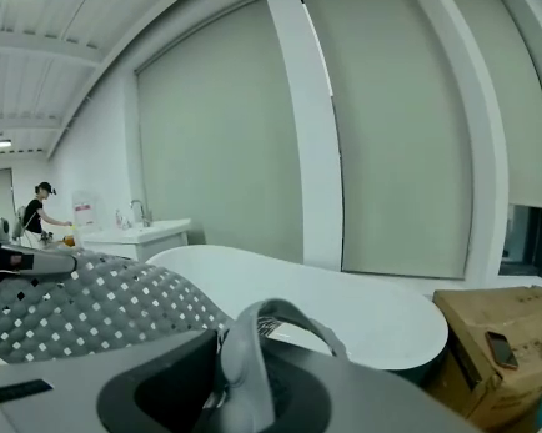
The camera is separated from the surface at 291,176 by 116.9 cm.
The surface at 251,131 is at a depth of 120.7 cm.
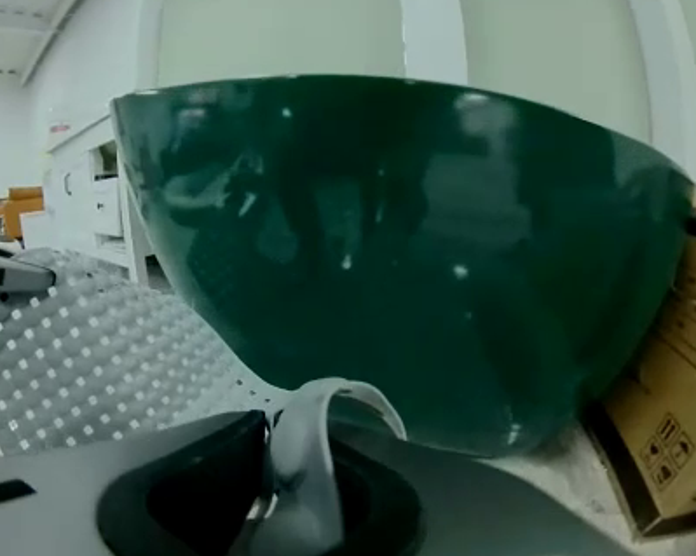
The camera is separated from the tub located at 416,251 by 30.4 cm.
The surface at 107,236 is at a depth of 80.2 cm.
